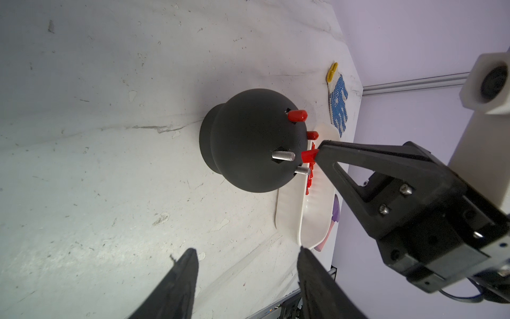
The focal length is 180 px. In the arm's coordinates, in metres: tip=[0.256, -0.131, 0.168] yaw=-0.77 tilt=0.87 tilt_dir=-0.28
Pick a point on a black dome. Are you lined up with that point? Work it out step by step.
Black dome: pixel (242, 143)
Going straight down, the gripper lands at: (151, 196)
Offset right in the image ~ 0.054 m
Offset up in the image ~ 0.055 m
Image right, in the arm's axes = (cos(yaw), sin(yaw)) = (cos(-0.77), sin(-0.77)) = (0.718, -0.696)
Image up, in the arm's axes = (-sin(yaw), cos(yaw)) = (0.696, 0.718)
Move = offset right * image right + offset up * image up = 0.054 * (0.718, -0.696) + 0.055 * (0.696, 0.718) = (0.077, 0.002) m
Goal = tip + move = (0.256, -0.131) + (0.077, 0.002) = (0.333, -0.129) m
Length of the move = sqrt(0.077**2 + 0.002**2) = 0.077 m
Lined up (within 0.02 m)? 0.077 >= 0.02, so no
